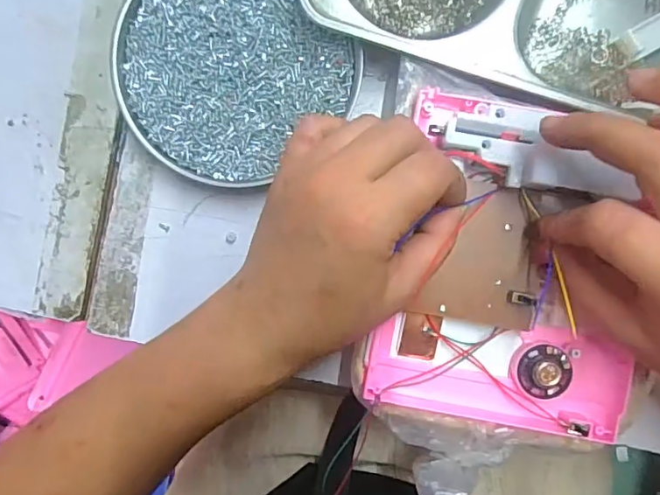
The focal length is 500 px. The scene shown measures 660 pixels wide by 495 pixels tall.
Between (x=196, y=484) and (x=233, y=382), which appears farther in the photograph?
(x=196, y=484)

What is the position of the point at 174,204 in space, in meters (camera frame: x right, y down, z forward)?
(-0.094, -0.026, 0.305)

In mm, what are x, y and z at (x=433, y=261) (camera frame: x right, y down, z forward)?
(49, 7, 237)

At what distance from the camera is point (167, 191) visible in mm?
306

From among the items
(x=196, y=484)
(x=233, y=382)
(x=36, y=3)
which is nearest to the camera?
(x=233, y=382)

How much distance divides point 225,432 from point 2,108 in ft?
0.88

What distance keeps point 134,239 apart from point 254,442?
0.591ft

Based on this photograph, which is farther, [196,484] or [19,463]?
[196,484]

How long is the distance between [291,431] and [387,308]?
193mm

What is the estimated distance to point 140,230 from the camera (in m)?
0.31

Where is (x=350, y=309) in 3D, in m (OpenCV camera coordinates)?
(0.009, 0.026, 0.217)

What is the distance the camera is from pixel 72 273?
300mm

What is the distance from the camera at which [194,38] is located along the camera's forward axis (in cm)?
28.6

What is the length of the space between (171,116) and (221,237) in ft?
0.24

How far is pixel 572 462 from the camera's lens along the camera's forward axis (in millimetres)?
364

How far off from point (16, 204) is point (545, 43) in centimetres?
32.4

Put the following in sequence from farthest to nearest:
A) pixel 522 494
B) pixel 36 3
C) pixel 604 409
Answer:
pixel 522 494
pixel 36 3
pixel 604 409

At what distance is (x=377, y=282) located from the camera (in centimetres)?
21.5

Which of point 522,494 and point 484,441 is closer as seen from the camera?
point 484,441

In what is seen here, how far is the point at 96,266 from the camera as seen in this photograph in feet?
1.00

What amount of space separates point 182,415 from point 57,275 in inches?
5.04

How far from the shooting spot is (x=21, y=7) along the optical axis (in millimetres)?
296

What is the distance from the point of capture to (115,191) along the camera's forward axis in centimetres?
30.3
